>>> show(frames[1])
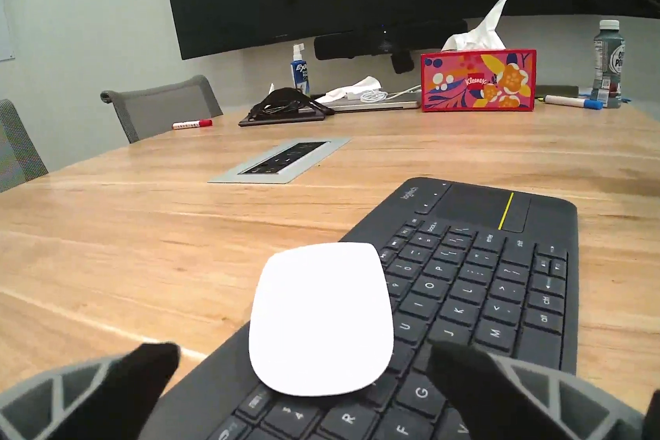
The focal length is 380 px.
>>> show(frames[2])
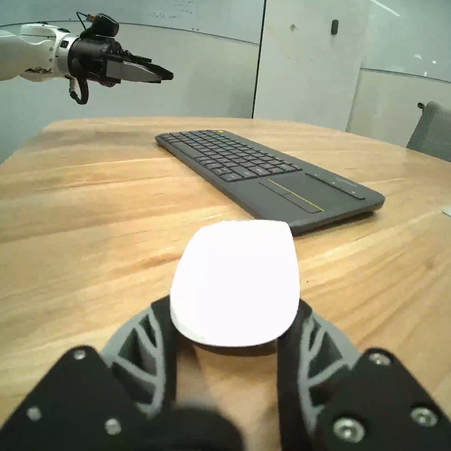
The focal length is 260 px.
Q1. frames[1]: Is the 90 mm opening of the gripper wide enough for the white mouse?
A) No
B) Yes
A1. B) Yes

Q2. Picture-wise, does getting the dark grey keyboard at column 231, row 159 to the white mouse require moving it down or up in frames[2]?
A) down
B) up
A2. A) down

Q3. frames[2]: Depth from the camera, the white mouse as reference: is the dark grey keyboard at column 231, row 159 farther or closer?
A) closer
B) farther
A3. B) farther

